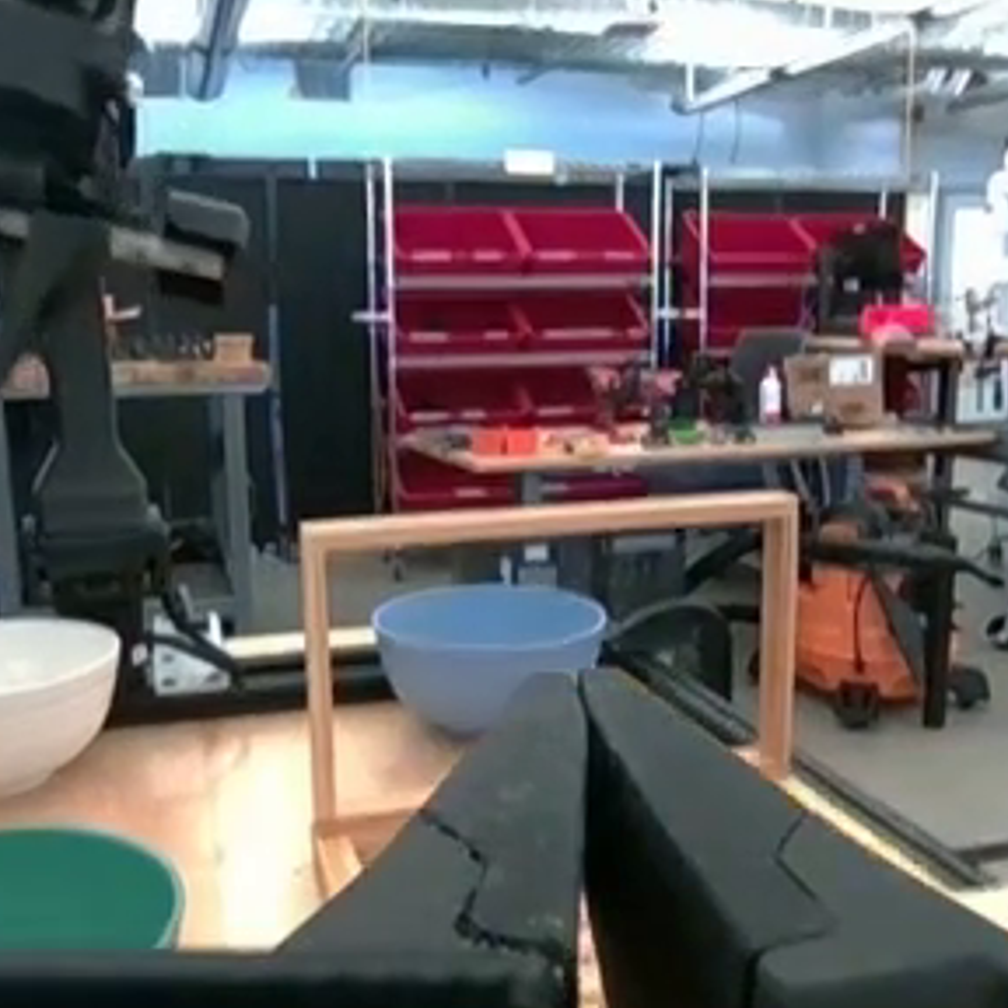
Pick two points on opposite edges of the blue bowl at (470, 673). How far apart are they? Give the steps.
Actual size: about 13.1 cm
Opposite edges: (383, 659), (596, 659)
Size in the image = 596 - 383 = 213 px
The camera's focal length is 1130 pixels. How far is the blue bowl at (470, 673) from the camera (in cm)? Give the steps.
Distance = focal length * actual size / size in the image = 1130 * 13.1 / 213 = 69.5 cm
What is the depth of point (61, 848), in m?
0.433
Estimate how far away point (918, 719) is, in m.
3.005
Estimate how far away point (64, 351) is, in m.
0.709
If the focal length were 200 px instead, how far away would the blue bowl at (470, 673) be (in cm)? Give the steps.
Distance = focal length * actual size / size in the image = 200 * 13.1 / 213 = 12.3 cm
